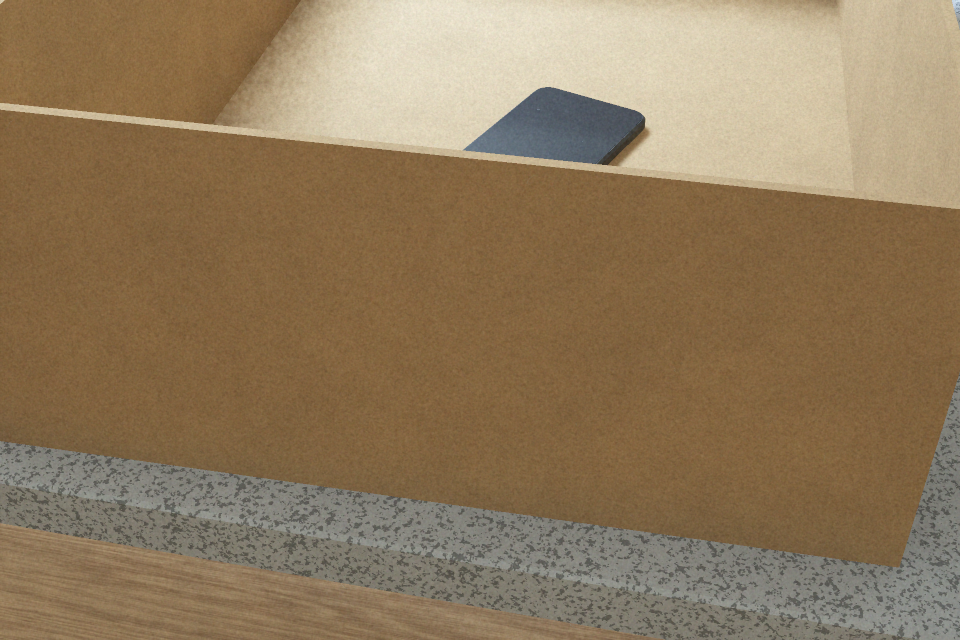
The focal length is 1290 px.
* **estimated depth of pixel (56, 238) (centimetres):** 49.9
* **camera depth of pixel (911, 364) (centimetres):** 46.3
* **camera range to pixel (75, 436) (centimetres):** 56.5
* **pixel (911, 364) distance from pixel (840, 466) (centimetres):** 5.5
* **depth to pixel (840, 466) (centimetres):** 49.7
* **depth to pixel (8, 167) (centimetres):** 48.3
* **pixel (139, 331) distance from viewpoint (centimetres):** 52.1
* **range pixel (8, 167) to pixel (139, 331) (centimetres):** 8.2
